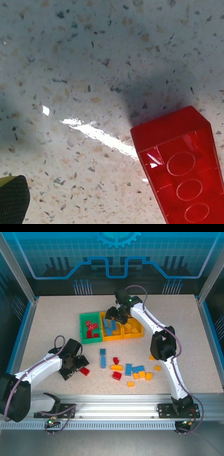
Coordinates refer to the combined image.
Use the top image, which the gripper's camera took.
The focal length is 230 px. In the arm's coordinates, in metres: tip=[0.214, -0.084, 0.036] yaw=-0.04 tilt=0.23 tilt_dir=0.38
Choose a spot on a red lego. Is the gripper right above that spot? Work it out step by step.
Red lego: pixel (183, 176)
Spot straight below the gripper: (128, 151)
Error right in the image ≈ 0.021 m
Error up in the image ≈ -0.001 m
Image right, in the arm's axes = (cos(yaw), sin(yaw)) = (cos(-0.04), sin(-0.04)) = (0.999, -0.040)
Image up, in the arm's axes = (-sin(yaw), cos(yaw)) = (0.040, 0.999)
Move = error right × image right + error up × image up = 0.021 × (0.999, -0.040) + (-0.001) × (0.040, 0.999) = (0.021, -0.002) m
Target = tip + move = (0.214, -0.084) + (0.021, -0.002) = (0.235, -0.086) m
Length of the move = √(0.021² + (-0.002)²) = 0.021 m
Lined up (within 0.02 m)? 0.021 ≥ 0.02, so no
